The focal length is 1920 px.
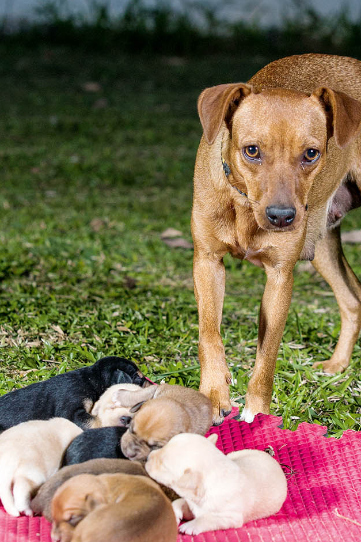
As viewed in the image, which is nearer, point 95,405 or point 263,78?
point 95,405

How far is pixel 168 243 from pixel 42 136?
235 inches

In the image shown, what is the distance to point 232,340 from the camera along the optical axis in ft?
30.6

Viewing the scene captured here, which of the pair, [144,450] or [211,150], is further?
[211,150]

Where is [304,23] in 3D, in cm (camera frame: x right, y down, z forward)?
(160, -318, 2468)

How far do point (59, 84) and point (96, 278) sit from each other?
38.4ft

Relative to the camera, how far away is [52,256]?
11.7 meters

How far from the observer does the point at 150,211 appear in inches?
563

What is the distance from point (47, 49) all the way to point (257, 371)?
17731 mm

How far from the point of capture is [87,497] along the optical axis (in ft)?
16.6

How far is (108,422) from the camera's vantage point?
6.30m

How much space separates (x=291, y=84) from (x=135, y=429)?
2.94m

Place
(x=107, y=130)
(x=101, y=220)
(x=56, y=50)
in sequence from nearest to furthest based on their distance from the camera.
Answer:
(x=101, y=220) → (x=107, y=130) → (x=56, y=50)

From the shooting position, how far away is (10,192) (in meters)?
14.9

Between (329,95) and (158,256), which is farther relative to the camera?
(158,256)

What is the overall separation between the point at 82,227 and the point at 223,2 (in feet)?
40.2

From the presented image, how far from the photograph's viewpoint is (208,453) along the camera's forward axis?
18.2 feet

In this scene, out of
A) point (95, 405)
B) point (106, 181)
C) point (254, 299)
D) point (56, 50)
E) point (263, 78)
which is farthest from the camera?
point (56, 50)

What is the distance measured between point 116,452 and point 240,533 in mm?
482

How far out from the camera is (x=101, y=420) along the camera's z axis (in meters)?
6.37

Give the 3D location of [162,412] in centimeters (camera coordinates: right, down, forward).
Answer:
(-5, 43, 590)

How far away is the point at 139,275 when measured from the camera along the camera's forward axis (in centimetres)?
1130

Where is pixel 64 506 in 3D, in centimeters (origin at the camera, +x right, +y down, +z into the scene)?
(-31, 62, 509)
